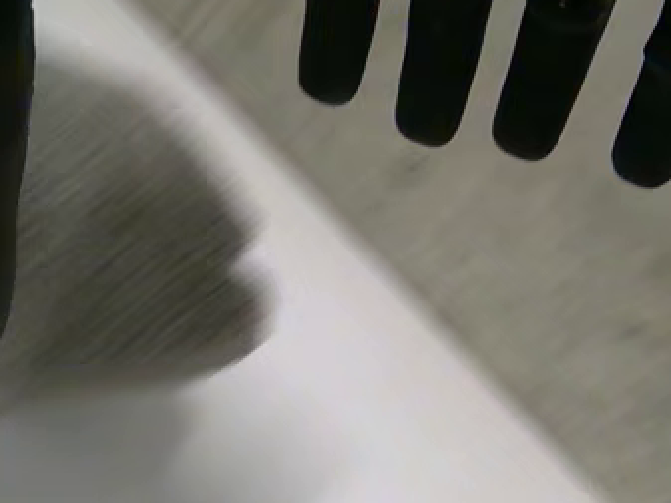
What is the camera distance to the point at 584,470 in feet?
1.944

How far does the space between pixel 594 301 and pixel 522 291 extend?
0.170 feet

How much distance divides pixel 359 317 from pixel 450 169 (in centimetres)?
14.2

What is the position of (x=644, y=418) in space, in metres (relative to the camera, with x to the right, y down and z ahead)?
(0.229, 0.124, 0.575)

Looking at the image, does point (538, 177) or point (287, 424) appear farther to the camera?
point (538, 177)

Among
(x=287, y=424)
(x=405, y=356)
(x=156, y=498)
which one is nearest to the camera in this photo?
(x=156, y=498)

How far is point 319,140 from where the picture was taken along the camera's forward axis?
625 mm

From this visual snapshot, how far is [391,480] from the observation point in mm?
393

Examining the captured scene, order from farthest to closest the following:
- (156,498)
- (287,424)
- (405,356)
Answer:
1. (405,356)
2. (287,424)
3. (156,498)

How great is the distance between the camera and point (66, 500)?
241mm

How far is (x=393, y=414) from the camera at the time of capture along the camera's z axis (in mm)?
454

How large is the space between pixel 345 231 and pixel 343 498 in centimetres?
30.2

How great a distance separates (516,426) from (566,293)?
106 mm

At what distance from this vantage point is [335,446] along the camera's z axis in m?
0.382

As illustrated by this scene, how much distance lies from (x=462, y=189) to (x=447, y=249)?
0.153 feet

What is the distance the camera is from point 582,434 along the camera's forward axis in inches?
23.22

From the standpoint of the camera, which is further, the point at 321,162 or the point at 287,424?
the point at 321,162

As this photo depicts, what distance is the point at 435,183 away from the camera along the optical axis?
0.601 metres

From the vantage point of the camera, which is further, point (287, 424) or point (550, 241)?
point (550, 241)

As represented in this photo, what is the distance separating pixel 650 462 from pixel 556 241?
181 millimetres

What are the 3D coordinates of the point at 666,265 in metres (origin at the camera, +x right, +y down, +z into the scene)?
(0.234, 0.010, 0.558)

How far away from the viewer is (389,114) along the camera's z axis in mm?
605

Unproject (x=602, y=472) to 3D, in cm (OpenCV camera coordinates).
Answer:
(20.4, 16.9, 58.8)
